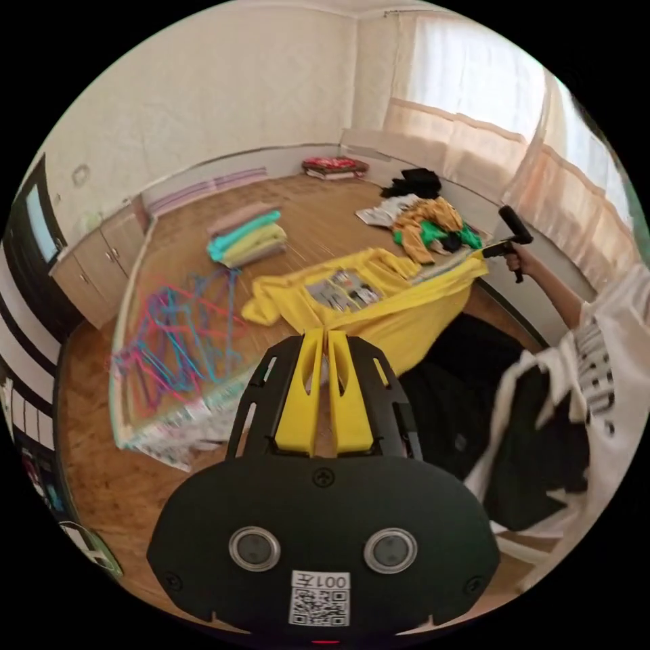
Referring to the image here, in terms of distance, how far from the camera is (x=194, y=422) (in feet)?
1.302

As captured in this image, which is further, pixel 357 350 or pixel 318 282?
pixel 318 282

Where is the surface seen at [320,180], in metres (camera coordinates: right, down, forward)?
(-0.075, -1.497, 1.578)

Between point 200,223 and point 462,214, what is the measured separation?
6.819 feet

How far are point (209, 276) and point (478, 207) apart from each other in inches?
76.57

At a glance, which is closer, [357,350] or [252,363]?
[357,350]

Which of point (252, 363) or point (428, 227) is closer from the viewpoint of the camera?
point (252, 363)

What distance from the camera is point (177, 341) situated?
0.470 meters

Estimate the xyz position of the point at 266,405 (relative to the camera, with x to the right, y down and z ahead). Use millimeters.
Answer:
(-26, 31, 73)

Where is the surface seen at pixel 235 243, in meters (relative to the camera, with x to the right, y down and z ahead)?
(-0.342, -0.316, 0.613)

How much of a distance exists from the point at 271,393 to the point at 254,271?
0.675m

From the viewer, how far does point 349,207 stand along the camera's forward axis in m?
1.097

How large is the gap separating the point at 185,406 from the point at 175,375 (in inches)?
3.75

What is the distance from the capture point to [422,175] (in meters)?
1.152

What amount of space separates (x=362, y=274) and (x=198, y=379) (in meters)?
0.602

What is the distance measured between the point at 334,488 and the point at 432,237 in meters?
1.030

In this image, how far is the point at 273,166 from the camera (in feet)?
5.315

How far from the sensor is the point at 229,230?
22.61 inches

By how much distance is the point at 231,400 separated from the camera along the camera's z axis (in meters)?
0.435

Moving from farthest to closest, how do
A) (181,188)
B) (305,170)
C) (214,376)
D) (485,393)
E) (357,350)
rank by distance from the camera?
(305,170)
(181,188)
(214,376)
(485,393)
(357,350)

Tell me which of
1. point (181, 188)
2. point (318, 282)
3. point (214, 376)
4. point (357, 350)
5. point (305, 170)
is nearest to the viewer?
point (357, 350)

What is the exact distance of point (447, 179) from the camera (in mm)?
1141

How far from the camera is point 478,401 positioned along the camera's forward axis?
273 millimetres
